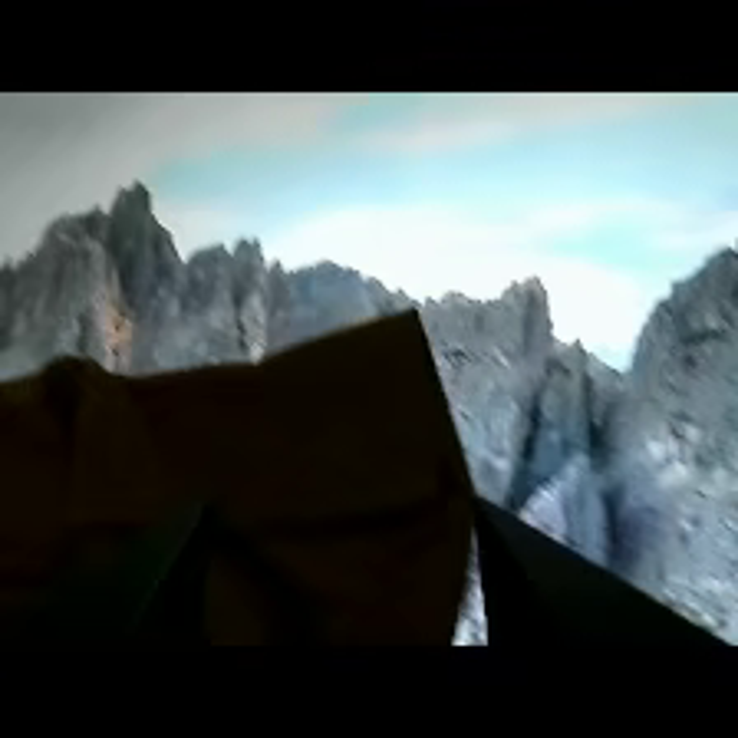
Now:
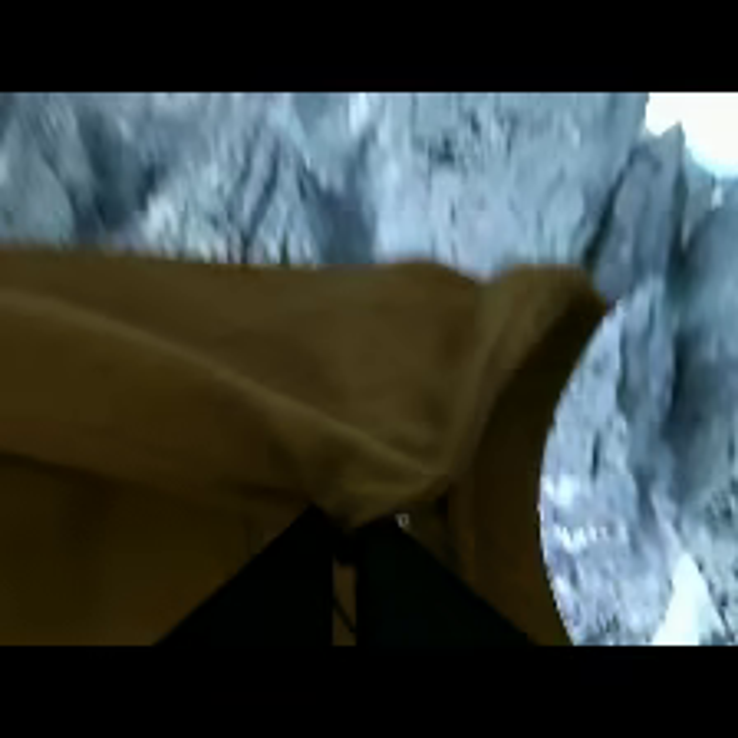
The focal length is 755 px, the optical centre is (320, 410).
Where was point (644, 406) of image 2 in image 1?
[583, 544]
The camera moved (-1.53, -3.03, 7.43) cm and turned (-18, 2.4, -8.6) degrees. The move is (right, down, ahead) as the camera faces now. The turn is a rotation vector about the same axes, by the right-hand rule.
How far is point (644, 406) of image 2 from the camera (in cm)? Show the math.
In image 1: (583, 544)
Lens distortion: small
With the camera's turn undone = (583, 544) rotated by (18, -2.4, 8.6) degrees = (540, 340)
Disparity in x = 540 - 644 = -104 px
Pixels from centre = 540 - 320 = 220 px
Depth = (focal length · move right - pixels from centre · move ahead) / disparity = (755 · (-1.53) - 220 · 7.43) / (-104) = (-1155.15 - 1634.6) / (-104) = -2789.75 / (-104) = 26.8 cm
